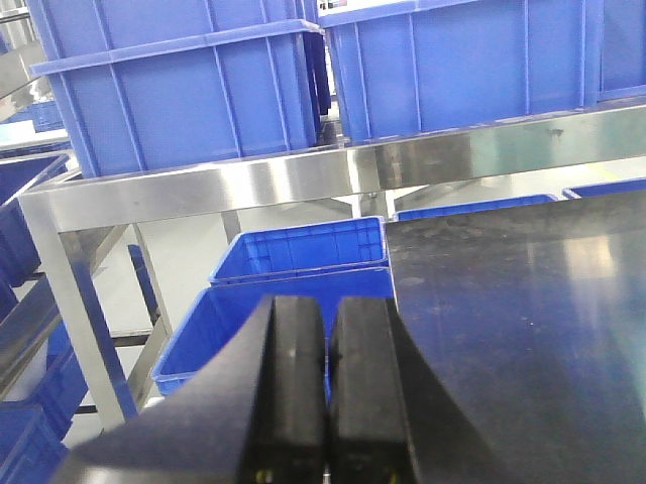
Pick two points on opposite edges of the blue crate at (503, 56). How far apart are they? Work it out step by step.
Physical size: about 32.3 cm
Edges: (334, 76), (600, 46)
Apparent size = sqrt((600 - 334)^2 + (76 - 46)^2) = 268 px
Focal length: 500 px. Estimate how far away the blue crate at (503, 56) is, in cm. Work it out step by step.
Depth = focal length * physical size / apparent size = 500 * 32.3 / 268 = 60.3 cm
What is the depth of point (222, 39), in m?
0.60
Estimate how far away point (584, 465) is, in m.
0.27
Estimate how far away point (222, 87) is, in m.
0.63
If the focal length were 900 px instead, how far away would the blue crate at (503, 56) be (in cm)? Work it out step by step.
Depth = focal length * physical size / apparent size = 900 * 32.3 / 268 = 108.5 cm
